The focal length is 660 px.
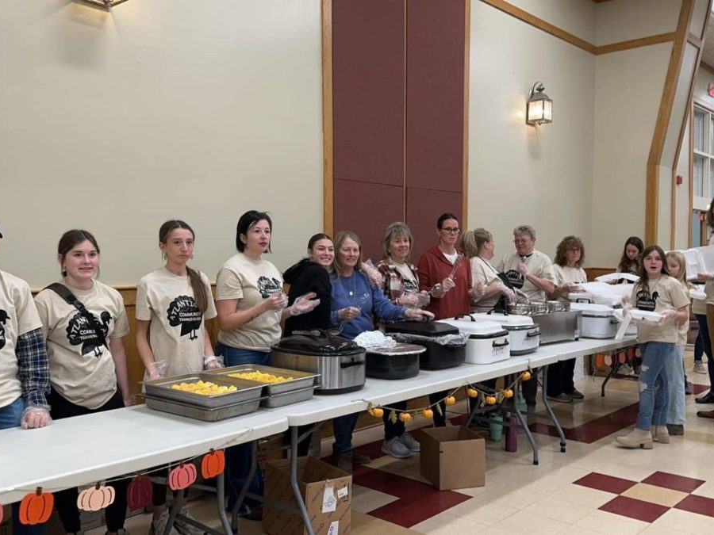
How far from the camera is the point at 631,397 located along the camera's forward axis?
5.63 meters

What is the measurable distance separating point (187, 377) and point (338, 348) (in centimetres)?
61

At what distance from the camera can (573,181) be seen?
7.07 m

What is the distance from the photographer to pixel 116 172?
3.39 m

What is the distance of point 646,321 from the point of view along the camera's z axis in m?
3.87

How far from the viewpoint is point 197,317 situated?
286 cm

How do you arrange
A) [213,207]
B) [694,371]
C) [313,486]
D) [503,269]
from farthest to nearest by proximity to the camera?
[694,371] > [503,269] > [213,207] > [313,486]

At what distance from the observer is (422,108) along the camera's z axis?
5.18 meters

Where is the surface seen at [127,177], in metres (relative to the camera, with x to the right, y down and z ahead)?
(-1.18, -0.46, 3.43)

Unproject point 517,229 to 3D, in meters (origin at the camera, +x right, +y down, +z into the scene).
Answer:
(1.25, -0.30, 5.03)

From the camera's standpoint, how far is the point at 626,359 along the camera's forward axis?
4.99 meters

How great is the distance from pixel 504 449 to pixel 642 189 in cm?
403

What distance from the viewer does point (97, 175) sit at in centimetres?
332

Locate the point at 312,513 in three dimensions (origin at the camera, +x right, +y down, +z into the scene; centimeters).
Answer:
(-18, 100, 268)

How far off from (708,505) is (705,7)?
18.5ft

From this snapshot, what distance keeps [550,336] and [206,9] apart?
2874 millimetres

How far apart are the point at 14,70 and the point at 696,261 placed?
438cm

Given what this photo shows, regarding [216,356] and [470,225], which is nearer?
[216,356]

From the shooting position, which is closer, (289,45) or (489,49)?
(289,45)

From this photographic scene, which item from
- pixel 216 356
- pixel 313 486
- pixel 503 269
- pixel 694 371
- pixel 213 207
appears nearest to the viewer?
pixel 313 486

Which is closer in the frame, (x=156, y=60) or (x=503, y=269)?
(x=156, y=60)

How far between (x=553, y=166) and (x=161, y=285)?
5009mm

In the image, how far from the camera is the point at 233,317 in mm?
2975
